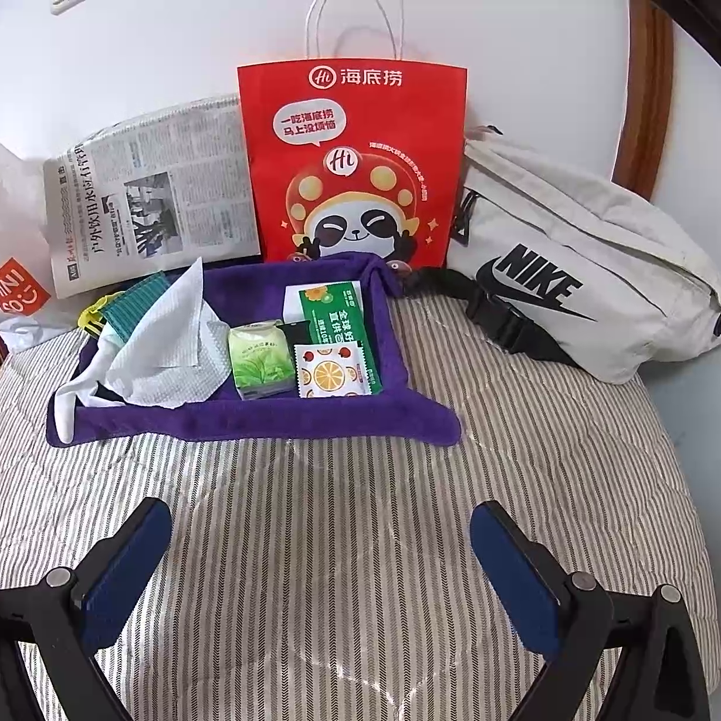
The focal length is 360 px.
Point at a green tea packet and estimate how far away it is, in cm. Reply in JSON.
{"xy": [257, 357], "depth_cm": 32.1}
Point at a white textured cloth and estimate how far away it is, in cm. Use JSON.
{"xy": [173, 346], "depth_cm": 32.4}
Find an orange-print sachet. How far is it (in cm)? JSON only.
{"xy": [327, 371], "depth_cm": 31.7}
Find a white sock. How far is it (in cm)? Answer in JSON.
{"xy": [70, 405], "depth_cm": 28.3}
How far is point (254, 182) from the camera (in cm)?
34.3
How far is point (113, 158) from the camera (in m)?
0.297
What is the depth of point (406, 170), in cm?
32.0
